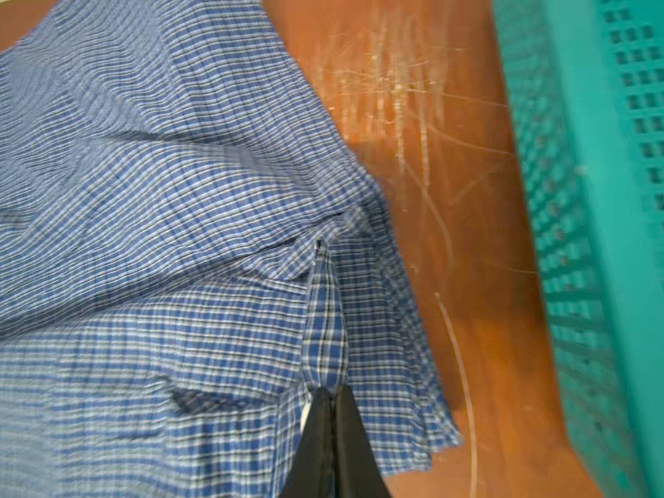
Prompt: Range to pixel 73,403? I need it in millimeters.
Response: ~179 millimeters.

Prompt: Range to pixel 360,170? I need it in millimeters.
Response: ~177 millimeters.

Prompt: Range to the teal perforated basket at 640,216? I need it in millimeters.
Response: ~66 millimeters.

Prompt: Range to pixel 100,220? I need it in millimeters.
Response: ~214 millimeters.

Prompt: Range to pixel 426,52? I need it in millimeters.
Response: ~196 millimeters.

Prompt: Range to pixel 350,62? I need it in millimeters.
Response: ~206 millimeters.

